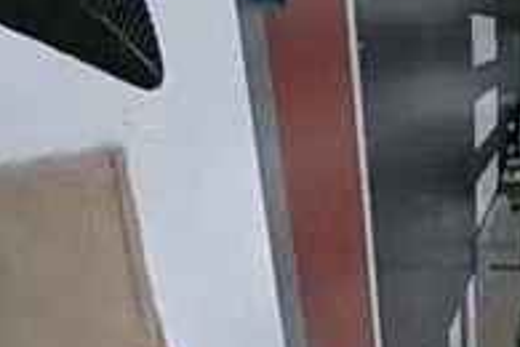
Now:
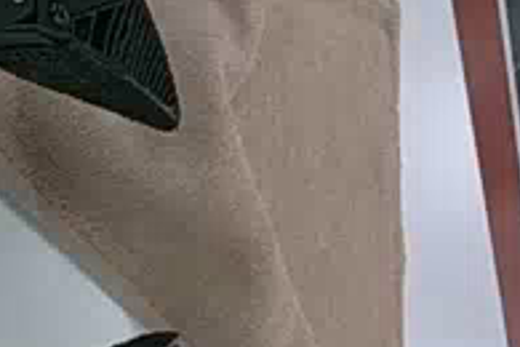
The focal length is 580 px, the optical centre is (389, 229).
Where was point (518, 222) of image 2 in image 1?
[362, 295]
